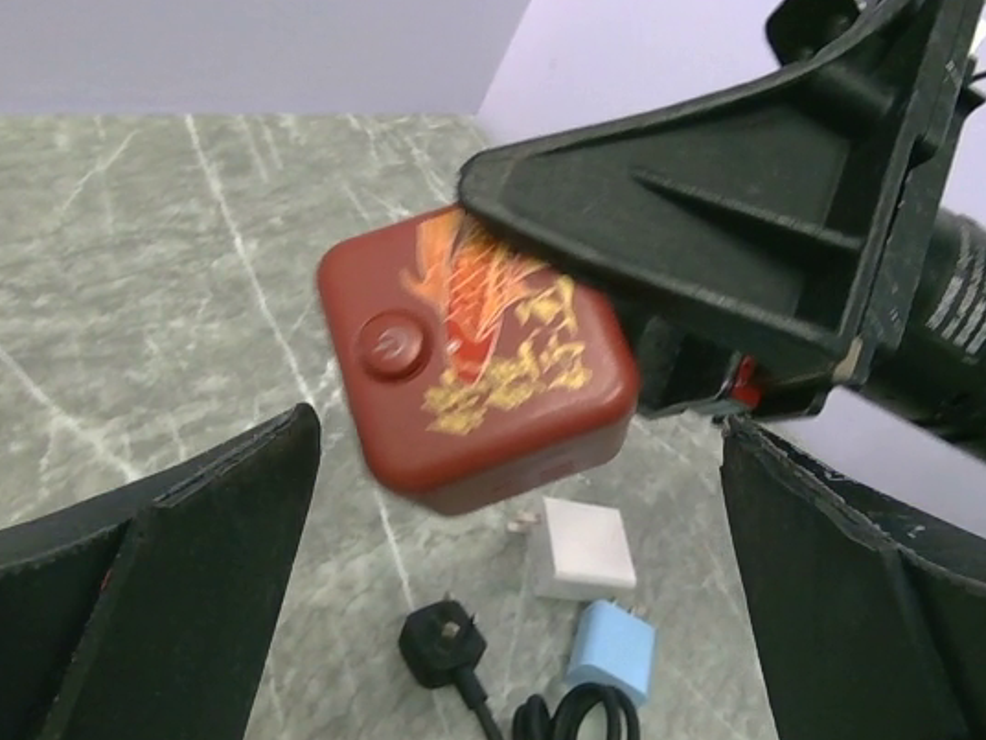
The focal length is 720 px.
1. If the gripper moved a little to the right in this view, would it get closer to the plug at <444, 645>?
No.
2. Would a leftward sideways sweep of the gripper, in the camera's view, be the direction that could clip the plug?
Yes.
3. Measuring distance in pixels from the image's bottom edge, which of the plug or the dark red socket block at <488, 369> is closer?
The plug.
